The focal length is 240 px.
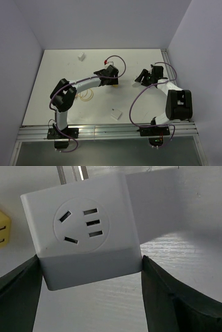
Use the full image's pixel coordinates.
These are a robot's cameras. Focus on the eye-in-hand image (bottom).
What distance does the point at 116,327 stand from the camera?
0.231m

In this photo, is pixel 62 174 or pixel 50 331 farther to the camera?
pixel 50 331

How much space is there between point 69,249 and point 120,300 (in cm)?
10.3

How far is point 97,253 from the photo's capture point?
131 mm

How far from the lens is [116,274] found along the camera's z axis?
0.446ft

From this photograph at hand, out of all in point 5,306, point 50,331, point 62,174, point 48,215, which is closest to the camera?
point 5,306

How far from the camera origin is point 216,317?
0.203 feet

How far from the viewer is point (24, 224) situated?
25.2 cm

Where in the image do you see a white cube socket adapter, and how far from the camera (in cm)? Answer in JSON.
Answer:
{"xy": [83, 230], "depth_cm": 12.6}

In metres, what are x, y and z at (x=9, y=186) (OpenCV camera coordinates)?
(-0.107, -0.066, 0.246)

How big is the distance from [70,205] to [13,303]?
0.054 m

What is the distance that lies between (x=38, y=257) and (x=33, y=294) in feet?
0.067

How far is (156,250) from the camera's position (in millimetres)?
182

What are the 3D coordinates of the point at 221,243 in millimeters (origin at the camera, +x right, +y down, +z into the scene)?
(70, -3, 156)

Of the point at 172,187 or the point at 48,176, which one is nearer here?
the point at 172,187

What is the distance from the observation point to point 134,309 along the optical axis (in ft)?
0.699

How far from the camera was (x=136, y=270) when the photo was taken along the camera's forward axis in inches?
5.37

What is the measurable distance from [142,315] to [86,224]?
11.6 centimetres
